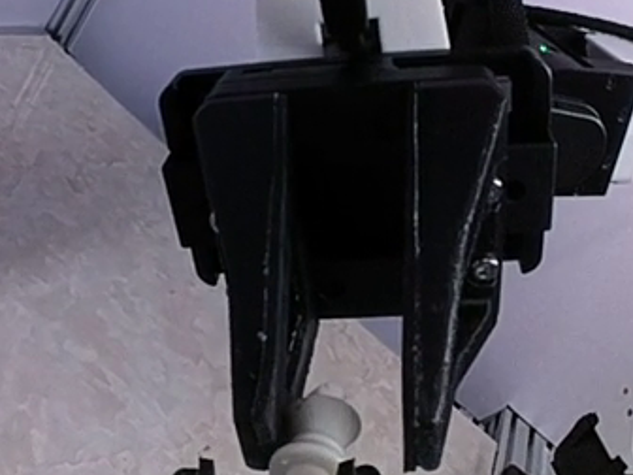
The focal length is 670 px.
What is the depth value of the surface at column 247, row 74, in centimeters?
~16 cm
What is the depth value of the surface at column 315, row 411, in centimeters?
~11 cm
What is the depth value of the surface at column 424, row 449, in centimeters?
~11 cm
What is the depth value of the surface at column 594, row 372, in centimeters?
~71 cm
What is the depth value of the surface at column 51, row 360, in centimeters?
~40 cm
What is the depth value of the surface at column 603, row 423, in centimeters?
~49 cm
